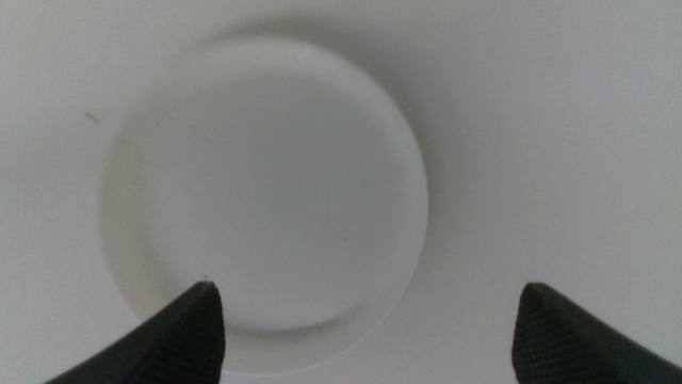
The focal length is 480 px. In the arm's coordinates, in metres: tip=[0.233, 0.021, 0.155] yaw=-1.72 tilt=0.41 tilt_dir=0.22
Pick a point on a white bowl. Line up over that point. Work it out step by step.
White bowl: pixel (266, 192)
Going straight down, the gripper lands at: (395, 256)
Offset right in the image ≈ -0.073 m
Offset up in the image ≈ 0.036 m
Image right, in the arm's axes = (cos(yaw), sin(yaw)) = (cos(-1.72), sin(-1.72)) = (-0.149, -0.989)
Image up, in the arm's axes = (-sin(yaw), cos(yaw)) = (0.989, -0.149)
Move = offset right · image right + offset up · image up = -0.073 · (-0.149, -0.989) + 0.036 · (0.989, -0.149) = (0.046, 0.067) m
Goal = tip + move = (0.233, 0.021) + (0.046, 0.067) = (0.279, 0.088) m
Distance to move = √(0.046² + 0.067²) = 0.081 m
Lined up before the move (within 0.02 m)? 0.081 ≥ 0.02, so no
